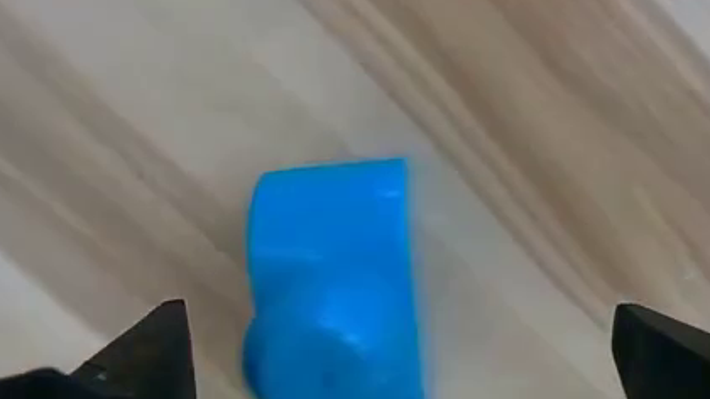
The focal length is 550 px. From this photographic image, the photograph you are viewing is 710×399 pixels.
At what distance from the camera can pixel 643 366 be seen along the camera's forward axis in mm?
91

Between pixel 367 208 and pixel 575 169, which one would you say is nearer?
pixel 367 208

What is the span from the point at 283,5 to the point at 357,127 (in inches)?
1.37

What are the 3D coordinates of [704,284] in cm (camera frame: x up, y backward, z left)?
(-2.2, -13.3, -9.1)

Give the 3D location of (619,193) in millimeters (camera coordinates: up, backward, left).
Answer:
(2, -133, -67)

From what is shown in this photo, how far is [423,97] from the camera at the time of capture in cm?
13.9

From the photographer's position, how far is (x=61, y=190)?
0.519 ft

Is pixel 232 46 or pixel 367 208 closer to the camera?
pixel 367 208

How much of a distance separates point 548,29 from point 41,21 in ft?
0.421

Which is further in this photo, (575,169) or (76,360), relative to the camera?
(76,360)

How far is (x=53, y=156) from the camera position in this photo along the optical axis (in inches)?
6.19

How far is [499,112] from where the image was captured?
136 mm

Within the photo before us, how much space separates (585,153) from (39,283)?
6.03 inches

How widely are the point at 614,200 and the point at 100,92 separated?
0.445 feet

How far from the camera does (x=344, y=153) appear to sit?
14.4 cm

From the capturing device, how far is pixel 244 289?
15.4 centimetres

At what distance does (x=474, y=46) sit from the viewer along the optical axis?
135mm
